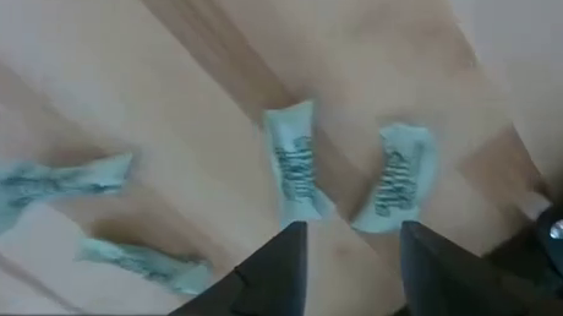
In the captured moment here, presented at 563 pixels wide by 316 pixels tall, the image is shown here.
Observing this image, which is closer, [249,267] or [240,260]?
[249,267]

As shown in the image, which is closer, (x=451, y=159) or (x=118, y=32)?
(x=118, y=32)

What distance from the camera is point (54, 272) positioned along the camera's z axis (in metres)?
0.194

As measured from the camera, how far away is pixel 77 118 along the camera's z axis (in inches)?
6.40

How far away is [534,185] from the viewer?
7.02 inches

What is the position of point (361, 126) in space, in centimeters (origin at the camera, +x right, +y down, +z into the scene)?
(3.4, -1.3, 16.5)

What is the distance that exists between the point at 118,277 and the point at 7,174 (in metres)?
0.065

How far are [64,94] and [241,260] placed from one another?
4.01 inches

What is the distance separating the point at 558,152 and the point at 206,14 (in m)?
0.163

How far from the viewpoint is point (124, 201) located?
0.584 ft

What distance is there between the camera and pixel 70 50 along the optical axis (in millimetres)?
152

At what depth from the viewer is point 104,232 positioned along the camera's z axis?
0.184 m

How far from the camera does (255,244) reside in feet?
0.619

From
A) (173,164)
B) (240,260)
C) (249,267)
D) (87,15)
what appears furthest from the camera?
(240,260)

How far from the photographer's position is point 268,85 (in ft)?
0.518

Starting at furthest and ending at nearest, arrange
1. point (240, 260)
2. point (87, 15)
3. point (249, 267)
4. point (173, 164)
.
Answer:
point (240, 260), point (173, 164), point (87, 15), point (249, 267)

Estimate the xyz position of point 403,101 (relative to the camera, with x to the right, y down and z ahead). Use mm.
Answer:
(50, -23, 161)

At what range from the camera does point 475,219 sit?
18.6 centimetres

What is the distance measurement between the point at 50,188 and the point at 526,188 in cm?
20.7

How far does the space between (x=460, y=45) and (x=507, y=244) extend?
0.106 meters

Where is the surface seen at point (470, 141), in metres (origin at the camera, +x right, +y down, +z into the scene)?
(0.084, -0.007, 0.169)

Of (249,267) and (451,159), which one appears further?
(451,159)

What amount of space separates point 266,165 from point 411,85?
69mm
